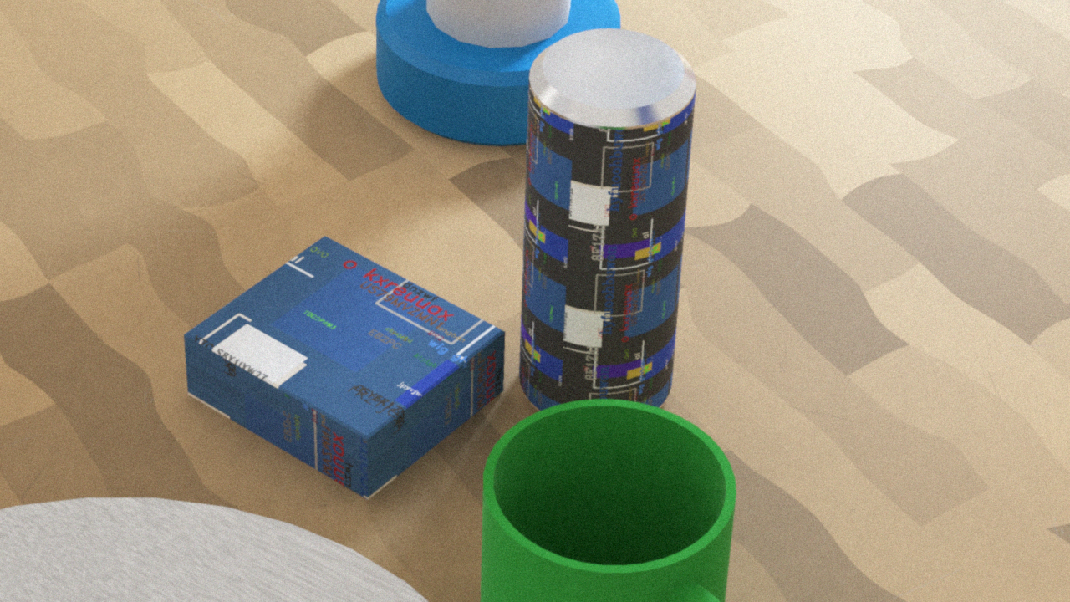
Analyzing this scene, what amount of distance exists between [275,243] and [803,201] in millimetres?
201

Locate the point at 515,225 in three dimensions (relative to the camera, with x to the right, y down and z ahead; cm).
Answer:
(-0.7, -2.8, 100.3)

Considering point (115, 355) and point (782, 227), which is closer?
point (115, 355)

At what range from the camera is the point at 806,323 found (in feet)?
3.162

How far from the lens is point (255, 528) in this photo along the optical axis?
0.844 metres

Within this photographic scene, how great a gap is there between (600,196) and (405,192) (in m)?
0.184

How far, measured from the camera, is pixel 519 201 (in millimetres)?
1015

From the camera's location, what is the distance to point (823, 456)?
35.80 inches

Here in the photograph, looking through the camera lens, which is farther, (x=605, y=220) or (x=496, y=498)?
(x=605, y=220)

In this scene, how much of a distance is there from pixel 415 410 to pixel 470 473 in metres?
0.031

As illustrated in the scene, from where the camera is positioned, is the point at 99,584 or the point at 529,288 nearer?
the point at 99,584

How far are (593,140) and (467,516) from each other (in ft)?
0.445

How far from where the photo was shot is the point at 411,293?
926 mm

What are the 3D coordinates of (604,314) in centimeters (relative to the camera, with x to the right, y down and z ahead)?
(2.3, 0.5, 87.8)

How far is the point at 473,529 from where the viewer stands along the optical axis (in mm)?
877

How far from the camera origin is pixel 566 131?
0.837 meters

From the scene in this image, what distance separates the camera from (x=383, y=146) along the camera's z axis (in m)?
1.040

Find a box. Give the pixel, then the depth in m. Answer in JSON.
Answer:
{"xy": [345, 365], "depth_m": 0.895}
